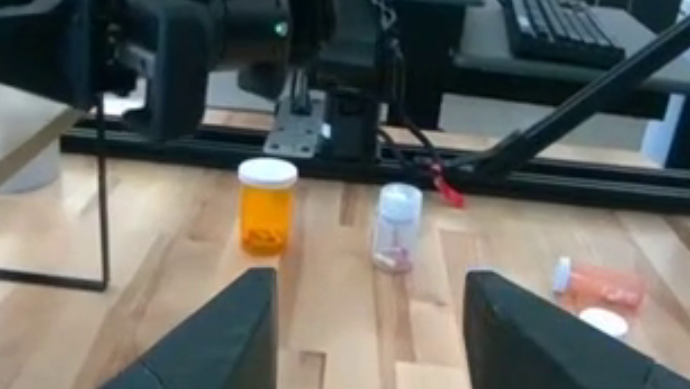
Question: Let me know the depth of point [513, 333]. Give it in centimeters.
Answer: It's about 8.7 centimeters away.

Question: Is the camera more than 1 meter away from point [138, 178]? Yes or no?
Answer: No

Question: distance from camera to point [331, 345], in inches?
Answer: Somewhere near 18.6 inches.

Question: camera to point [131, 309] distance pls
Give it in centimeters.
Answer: It's about 48.2 centimeters away.

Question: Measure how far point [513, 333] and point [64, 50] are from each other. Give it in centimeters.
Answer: Around 28.7 centimeters, point to point.

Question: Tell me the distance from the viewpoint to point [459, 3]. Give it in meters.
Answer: 0.953 meters from the camera.

